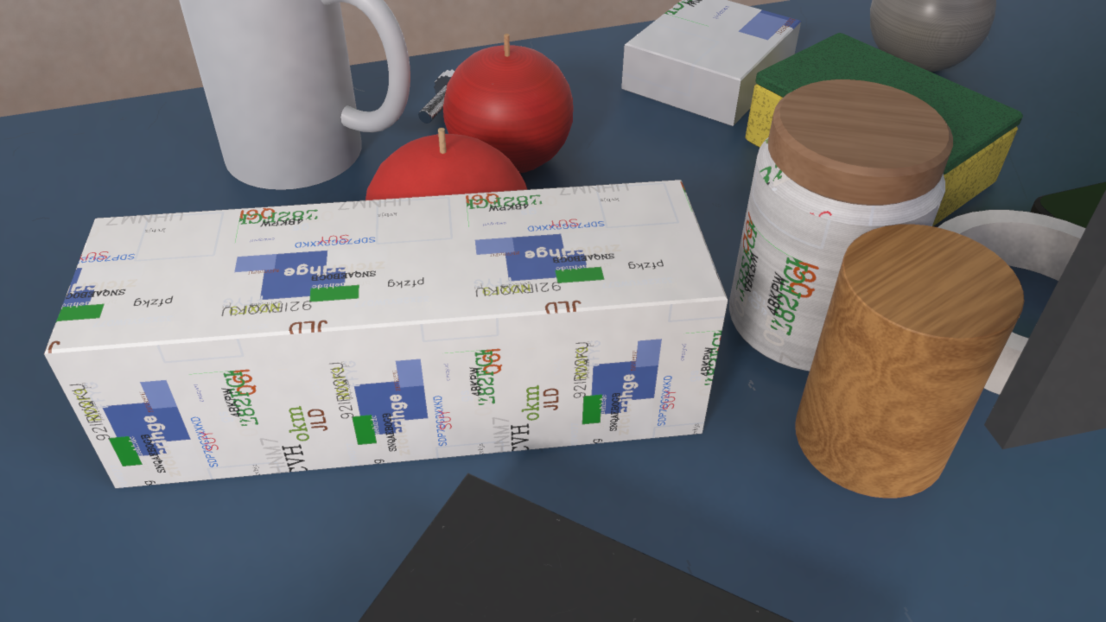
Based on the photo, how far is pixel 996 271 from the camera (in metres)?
0.29

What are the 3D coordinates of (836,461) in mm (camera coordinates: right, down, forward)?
(99, 53, 322)

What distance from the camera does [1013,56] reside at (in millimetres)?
559

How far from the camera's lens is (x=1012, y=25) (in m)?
0.59

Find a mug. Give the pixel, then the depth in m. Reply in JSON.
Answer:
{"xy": [289, 85], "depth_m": 0.417}

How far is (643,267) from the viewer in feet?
1.01

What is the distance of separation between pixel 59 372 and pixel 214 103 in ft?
0.62

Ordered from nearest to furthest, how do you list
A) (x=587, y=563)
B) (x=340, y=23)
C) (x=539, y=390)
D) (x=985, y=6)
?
1. (x=587, y=563)
2. (x=539, y=390)
3. (x=340, y=23)
4. (x=985, y=6)

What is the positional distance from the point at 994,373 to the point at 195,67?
0.69 meters

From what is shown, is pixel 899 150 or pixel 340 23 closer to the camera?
pixel 899 150

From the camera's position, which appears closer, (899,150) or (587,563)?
(587,563)

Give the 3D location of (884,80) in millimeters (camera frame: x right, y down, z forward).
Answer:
(164, -114, 457)

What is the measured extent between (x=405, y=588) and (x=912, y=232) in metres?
0.20

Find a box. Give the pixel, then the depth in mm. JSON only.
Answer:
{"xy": [388, 330], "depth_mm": 288}

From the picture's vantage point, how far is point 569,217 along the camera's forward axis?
32.6 centimetres

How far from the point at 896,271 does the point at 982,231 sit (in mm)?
139

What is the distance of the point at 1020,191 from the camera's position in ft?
1.50

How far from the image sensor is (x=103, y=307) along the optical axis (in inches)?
11.43

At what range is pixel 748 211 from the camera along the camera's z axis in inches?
13.76
